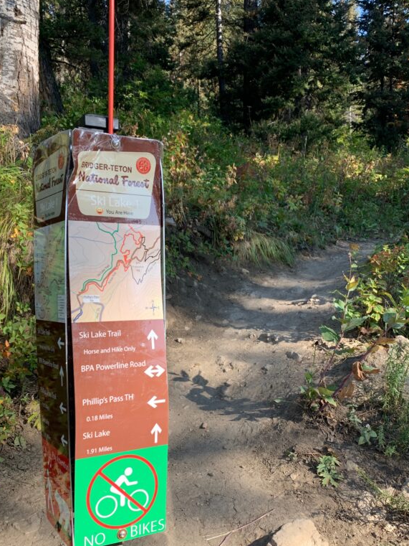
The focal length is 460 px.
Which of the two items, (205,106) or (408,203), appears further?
(205,106)

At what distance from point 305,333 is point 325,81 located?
573 inches

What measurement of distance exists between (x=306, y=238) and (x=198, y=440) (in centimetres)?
557

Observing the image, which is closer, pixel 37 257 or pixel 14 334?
pixel 37 257

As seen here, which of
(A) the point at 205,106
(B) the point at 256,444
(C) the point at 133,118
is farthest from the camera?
(A) the point at 205,106

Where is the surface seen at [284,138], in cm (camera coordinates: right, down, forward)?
(251, -419, 1472)

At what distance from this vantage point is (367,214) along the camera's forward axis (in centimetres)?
1002

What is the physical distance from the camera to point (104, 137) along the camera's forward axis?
1530 millimetres

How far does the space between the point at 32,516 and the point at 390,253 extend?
4.63 meters

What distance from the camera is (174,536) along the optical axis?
288cm

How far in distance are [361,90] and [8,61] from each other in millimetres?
19680

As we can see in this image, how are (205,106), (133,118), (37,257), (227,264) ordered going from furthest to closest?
(205,106) → (133,118) → (227,264) → (37,257)

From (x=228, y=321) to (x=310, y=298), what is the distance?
1.27 m

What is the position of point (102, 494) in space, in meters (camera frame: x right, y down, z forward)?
(-0.35, 0.76, 1.51)

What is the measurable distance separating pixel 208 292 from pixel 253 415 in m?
2.51

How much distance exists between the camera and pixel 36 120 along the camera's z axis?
6.45m

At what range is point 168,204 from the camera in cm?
654

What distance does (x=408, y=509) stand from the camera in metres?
2.96

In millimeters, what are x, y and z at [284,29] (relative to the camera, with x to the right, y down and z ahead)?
(2596, -7855, 15507)

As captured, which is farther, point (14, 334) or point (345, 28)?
point (345, 28)

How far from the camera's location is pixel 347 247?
8819mm

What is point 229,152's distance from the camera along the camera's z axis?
33.3ft

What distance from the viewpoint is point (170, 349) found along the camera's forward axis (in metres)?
5.12
